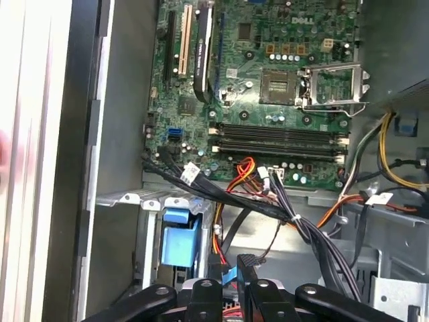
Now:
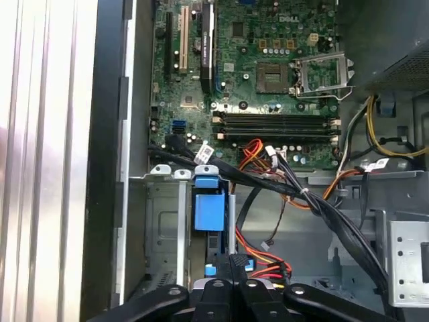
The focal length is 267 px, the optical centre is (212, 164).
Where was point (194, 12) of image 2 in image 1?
[197, 12]
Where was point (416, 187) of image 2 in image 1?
[415, 237]
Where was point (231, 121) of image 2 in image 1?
[229, 133]
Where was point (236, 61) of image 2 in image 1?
[241, 66]
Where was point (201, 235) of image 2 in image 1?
[170, 267]
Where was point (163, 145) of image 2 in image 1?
[157, 154]
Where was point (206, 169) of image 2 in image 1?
[176, 202]
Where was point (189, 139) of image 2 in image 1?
[184, 149]
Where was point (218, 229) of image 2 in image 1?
[185, 265]
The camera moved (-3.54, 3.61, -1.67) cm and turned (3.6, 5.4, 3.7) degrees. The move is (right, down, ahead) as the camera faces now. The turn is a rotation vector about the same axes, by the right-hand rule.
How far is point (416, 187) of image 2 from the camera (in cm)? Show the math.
Match in image 1: (415, 237)
Lens distortion: small
Corrected for the turn = (415, 237) rotated by (-3.6, -5.4, -3.7) degrees = (385, 238)
Shift in y = 238 - 187 = 51 px
Pixels from centre = 238 - 164 = 74 px
Depth = (focal length * move down - pixels from centre * move ahead) / shift = (267 * 3.61 - 74 * (-1.67)) / 51 = (963.87 - (-123.58)) / 51 = 1087.45 / 51 = 21.3 cm
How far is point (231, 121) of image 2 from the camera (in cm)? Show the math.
Match in image 1: (229, 133)
Lens distortion: small
Corrected for the turn = (229, 133) rotated by (-3.6, -5.4, -3.7) degrees = (202, 150)
Shift in x = 202 - 231 = -29 px
Pixels from centre = 202 - 212 = -10 px
Depth = (focal length * move right - pixels from centre * move ahead) / shift = (267 * (-3.54) - (-10) * (-1.67)) / (-29) = (-945.18 - 16.7) / (-29) = -961.88 / (-29) = 33.2 cm
